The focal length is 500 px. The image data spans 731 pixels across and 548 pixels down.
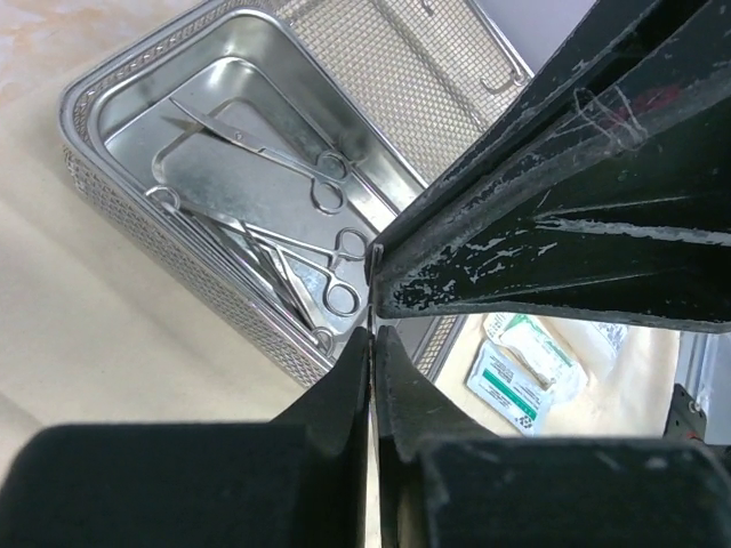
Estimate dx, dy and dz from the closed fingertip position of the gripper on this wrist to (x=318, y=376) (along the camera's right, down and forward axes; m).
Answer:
(-0.030, 0.040, 0.137)

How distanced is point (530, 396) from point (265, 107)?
32.7cm

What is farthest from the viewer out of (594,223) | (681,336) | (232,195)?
(681,336)

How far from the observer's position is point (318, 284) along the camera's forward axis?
349 mm

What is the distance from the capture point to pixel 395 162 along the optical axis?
1.244 ft

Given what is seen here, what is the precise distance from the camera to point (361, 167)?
39.4cm

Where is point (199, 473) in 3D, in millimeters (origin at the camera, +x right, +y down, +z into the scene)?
(-11, 13, 32)

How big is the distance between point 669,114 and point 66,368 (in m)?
0.288

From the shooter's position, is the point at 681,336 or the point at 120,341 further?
the point at 681,336

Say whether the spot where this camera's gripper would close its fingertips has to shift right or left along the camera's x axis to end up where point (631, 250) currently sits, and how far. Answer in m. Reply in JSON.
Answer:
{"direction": "right", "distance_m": 0.053}

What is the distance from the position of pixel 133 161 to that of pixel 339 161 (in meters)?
0.149

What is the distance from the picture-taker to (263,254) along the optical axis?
33.0 centimetres

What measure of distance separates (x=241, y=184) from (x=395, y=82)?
0.192 m

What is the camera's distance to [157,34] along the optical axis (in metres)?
0.264

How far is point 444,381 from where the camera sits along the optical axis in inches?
15.52

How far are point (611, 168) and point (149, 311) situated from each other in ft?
0.883

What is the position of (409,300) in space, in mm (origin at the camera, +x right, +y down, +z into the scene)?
(9, 6, 103)

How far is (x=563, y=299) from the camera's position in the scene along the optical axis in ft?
0.347

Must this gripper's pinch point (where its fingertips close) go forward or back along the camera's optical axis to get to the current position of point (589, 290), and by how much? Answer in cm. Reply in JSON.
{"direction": "back", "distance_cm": 4.2}

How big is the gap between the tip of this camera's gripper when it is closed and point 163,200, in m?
0.152

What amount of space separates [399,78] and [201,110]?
0.638 ft

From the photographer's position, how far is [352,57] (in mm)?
426

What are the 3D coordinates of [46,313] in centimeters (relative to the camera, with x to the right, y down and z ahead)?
(-17.0, 2.1, 26.3)

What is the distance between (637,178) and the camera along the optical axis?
90 mm

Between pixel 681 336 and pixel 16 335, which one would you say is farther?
pixel 681 336

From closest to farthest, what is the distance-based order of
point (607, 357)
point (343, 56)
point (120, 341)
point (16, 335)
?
point (16, 335) → point (120, 341) → point (343, 56) → point (607, 357)

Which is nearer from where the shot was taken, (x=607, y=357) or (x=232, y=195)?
(x=232, y=195)
